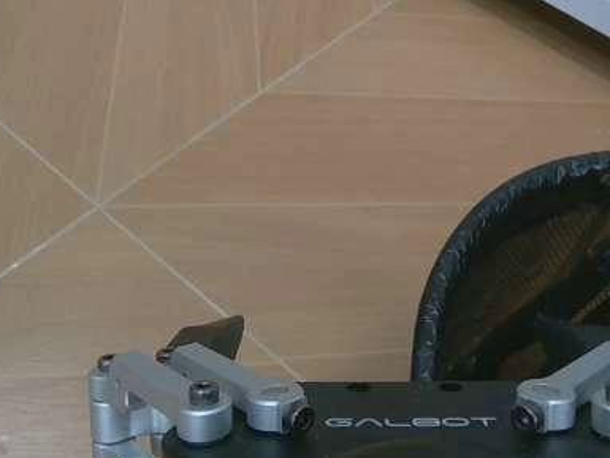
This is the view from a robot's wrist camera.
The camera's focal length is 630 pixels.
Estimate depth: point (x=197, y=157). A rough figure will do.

around 0.57 meters

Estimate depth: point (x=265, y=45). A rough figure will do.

around 0.66 meters

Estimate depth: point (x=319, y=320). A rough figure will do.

around 0.49 meters

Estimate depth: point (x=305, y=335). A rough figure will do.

around 0.49 meters

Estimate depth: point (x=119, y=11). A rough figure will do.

around 0.67 meters

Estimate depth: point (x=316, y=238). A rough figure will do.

around 0.53 meters

